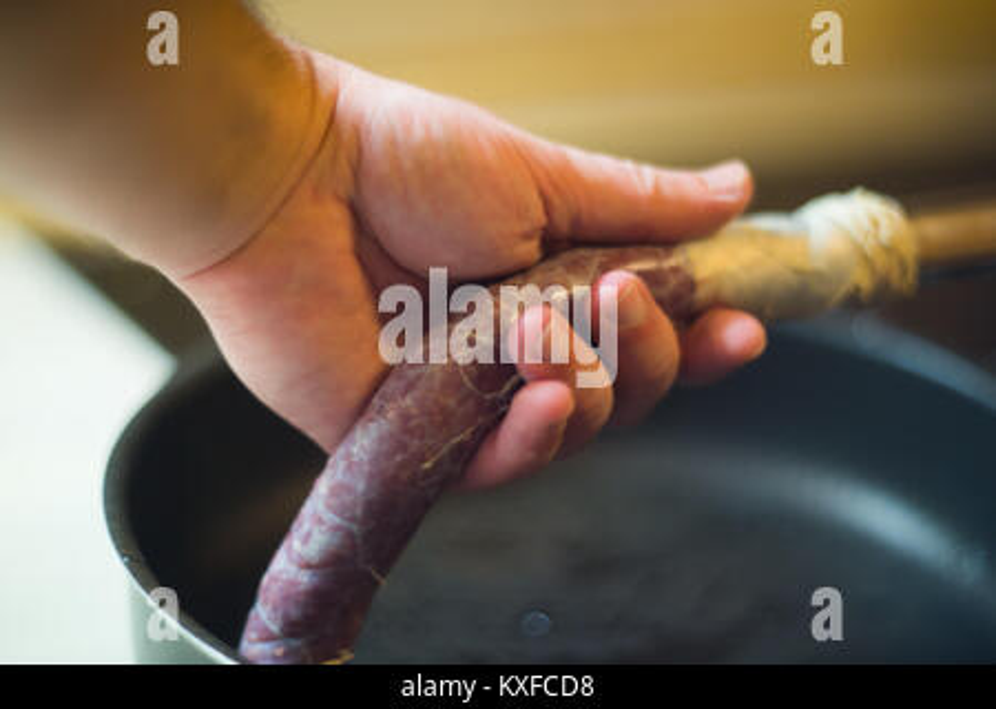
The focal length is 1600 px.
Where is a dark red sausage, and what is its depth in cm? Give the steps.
Position in the image: (403, 473)
Edges: (244, 654), (642, 247)
Span in the image = sqrt((642 - 244)^2 + (654 - 247)^2) = 569 px
Physical span: about 16.0 cm
Depth = focal length * physical span / span in the image = 1600 * 16.0 / 569 = 45.0 cm
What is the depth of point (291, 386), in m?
0.487
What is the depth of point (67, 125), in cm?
43.2
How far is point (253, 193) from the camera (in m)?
0.462
